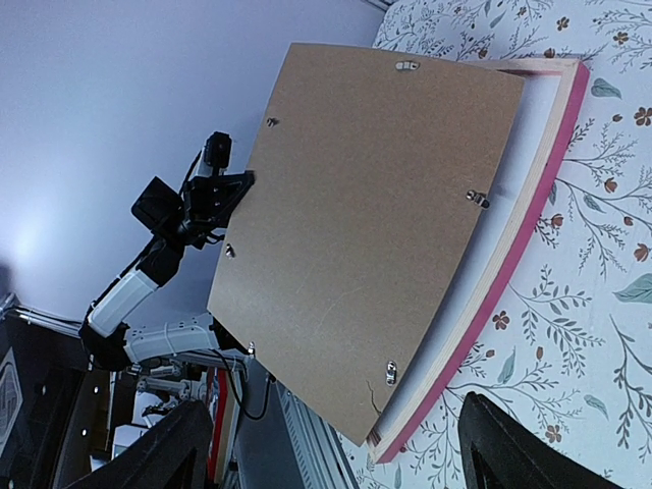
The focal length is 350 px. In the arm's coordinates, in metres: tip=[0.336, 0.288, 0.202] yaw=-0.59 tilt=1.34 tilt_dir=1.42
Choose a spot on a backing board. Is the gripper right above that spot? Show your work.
Backing board: at (351, 228)
Spot straight below the gripper: (592, 398)
Error right in the image ≈ -0.132 m
Error up in the image ≈ 0.201 m
Image right, in the arm's axes = (cos(yaw), sin(yaw)) = (cos(-0.59), sin(-0.59)) = (0.831, -0.556)
Image up, in the arm's axes = (-sin(yaw), cos(yaw)) = (0.556, 0.831)
Move = error right × image right + error up × image up = -0.132 × (0.831, -0.556) + 0.201 × (0.556, 0.831) = (0.002, 0.240) m
New position = tip + move = (0.336, 0.288) + (0.002, 0.240) = (0.338, 0.528) m
Distance to move = √(0.002² + 0.240²) = 0.240 m
Lined up (within 0.02 m)? 0.240 ≥ 0.02, so no
